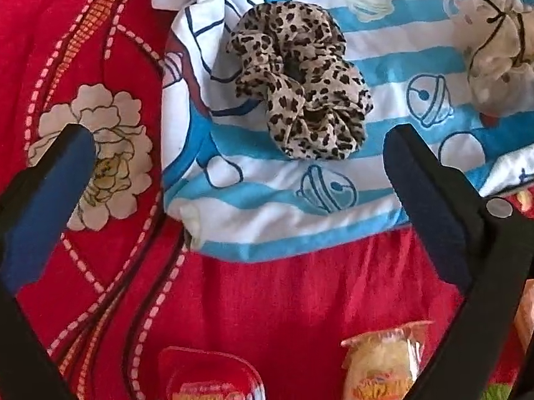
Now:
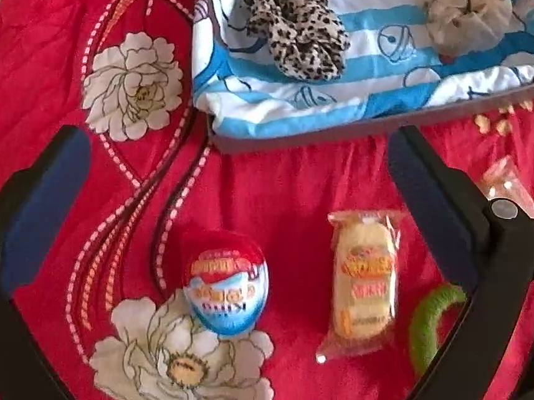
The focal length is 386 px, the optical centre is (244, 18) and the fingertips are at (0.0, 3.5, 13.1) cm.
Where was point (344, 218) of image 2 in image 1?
[361, 340]
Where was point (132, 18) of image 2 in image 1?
[87, 63]
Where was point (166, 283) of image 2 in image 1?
[144, 396]
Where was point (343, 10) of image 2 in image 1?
[363, 53]
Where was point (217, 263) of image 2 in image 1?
[205, 387]
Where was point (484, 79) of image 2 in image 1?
out of view
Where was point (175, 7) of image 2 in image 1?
[141, 50]
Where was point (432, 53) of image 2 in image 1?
[472, 112]
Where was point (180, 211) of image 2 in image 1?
[155, 321]
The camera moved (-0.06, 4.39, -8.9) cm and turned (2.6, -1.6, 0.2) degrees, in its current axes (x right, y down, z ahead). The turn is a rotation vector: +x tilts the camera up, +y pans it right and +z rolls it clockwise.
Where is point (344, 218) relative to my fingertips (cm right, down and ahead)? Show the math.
In image 1: (361, 340)
Lens distortion: too large to triangulate
Depth ~ 22.0 cm
Right of the camera ~ 6.6 cm
Down from the camera ~ 13.1 cm
From the fingertips = (right, down, depth) - fingertips = (6.6, 13.1, 22.0) - (0.0, 3.5, 13.1) = (6.6, 9.6, 8.9) cm
Would the fingertips close on that exact spot? no
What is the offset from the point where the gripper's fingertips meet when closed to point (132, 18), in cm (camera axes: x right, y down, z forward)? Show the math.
In image 1: (87, 63)
Lens distortion: small
Without the rotation = (87, 63) rotated by (-2.6, 1.6, -0.2) degrees = (99, 81)
Parallax in y = 81 - 18 = 63 px
Pixels from centre = 81 - 18 = 63 px
Depth = (focal length * move down - pixels from centre * move ahead) / parallax = (386 * 4.39 - 63 * (-8.9)) / 63 = (1694.54 - (-560.7)) / 63 = 2255.24 / 63 = 35.8 cm
Right of the camera ~ -10.6 cm
Down from the camera ~ 0.0 cm
From the fingertips = (right, down, depth) - fingertips = (-10.6, 0.0, 35.8) - (0.0, 3.5, 13.1) = (-10.6, -3.5, 22.7) cm
Would the fingertips close on that exact spot? no
